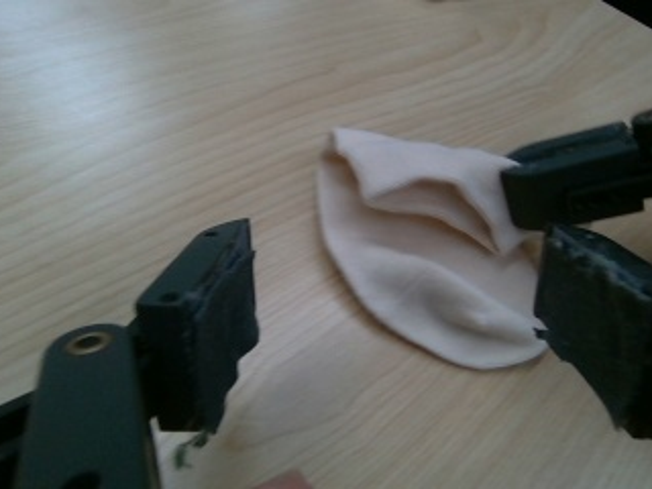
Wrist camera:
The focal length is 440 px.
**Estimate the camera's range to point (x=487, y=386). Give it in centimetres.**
14.3 centimeters.

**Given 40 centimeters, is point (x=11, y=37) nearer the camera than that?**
Yep.

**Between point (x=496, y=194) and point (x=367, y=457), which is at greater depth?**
Point (x=496, y=194).

